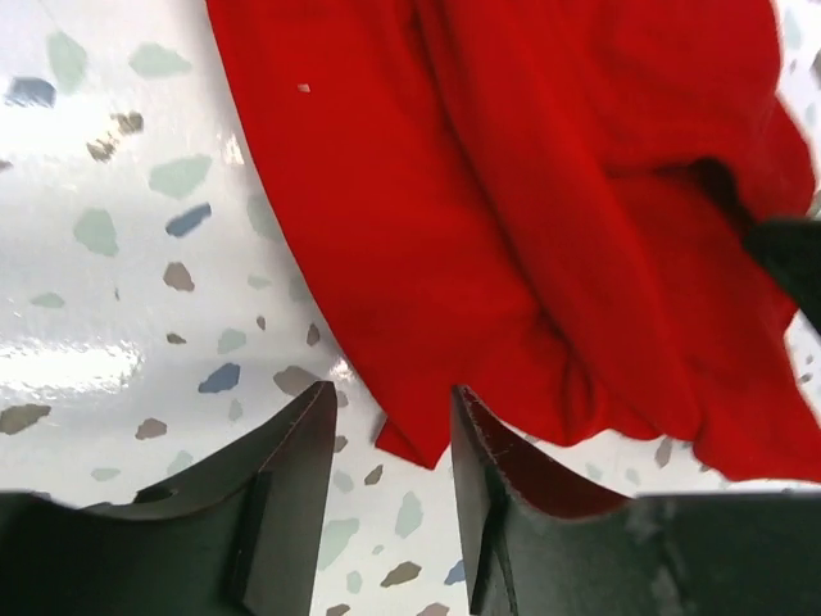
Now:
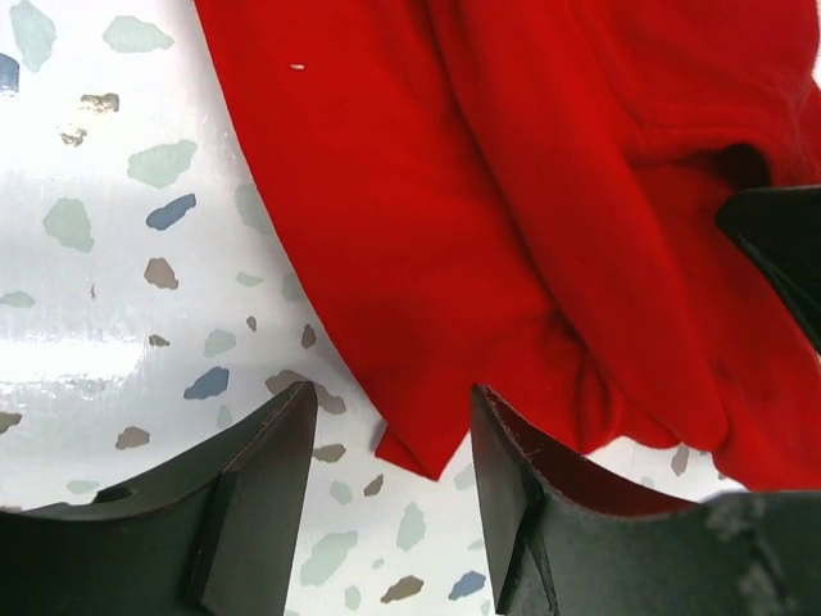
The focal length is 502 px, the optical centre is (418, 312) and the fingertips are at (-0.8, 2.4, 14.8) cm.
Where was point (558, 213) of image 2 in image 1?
[541, 221]
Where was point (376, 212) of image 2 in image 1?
[375, 220]
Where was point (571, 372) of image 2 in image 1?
[557, 369]
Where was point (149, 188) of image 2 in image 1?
[169, 198]
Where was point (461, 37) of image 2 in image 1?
[451, 62]
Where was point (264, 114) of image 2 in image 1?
[274, 131]
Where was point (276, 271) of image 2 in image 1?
[283, 275]
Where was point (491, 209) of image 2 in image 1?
[481, 218]
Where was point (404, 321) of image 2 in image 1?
[402, 320]
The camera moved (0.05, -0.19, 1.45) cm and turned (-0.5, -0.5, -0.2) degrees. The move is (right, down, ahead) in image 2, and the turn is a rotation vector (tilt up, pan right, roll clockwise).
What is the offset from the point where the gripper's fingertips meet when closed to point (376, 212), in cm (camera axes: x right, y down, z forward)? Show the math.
In image 1: (375, 220)
Lens distortion: small
Without the rotation = (375, 220) rotated by (0.5, 0.5, 0.2) degrees = (380, 215)
Parallax in x = 380 - 376 = 4 px, too small to triangulate
Depth by eye ≈ 16.3 cm
Right of the camera = (x - centre x) · depth / focal length = (376 - 418) · 16.3 / 502 = -1.4 cm
Down from the camera = (y - centre y) · depth / focal length = (212 - 312) · 16.3 / 502 = -3.2 cm
Offset = (right, down, depth) - fingertips = (-1.4, -3.2, 16.3) - (-0.8, 2.4, 14.8) = (-0.6, -5.6, 1.5) cm
Is that point where the fingertips would close? no
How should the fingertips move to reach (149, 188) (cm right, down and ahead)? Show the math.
In image 1: (169, 198)
Lens distortion: small
Without the rotation = (169, 198) rotated by (0.5, 0.5, 0.2) degrees = (174, 193)
Parallax in x = 174 - 149 = 25 px
Pixels from centre = 174 - 418 = -244 px
Depth = (focal length · move right - pixels from centre · move ahead) / parallax = (502 · 0.05 - (-244) · 1.45) / 25 = (25.1 - (-353.8)) / 25 = 378.9 / 25 = 15.2 cm
Right of the camera ≈ -8.3 cm
Down from the camera ≈ -3.8 cm
Offset = (right, down, depth) - fingertips = (-8.3, -3.8, 15.2) - (-0.8, 2.4, 14.8) = (-7.5, -6.2, 0.4) cm
Is that point where the fingertips would close? no
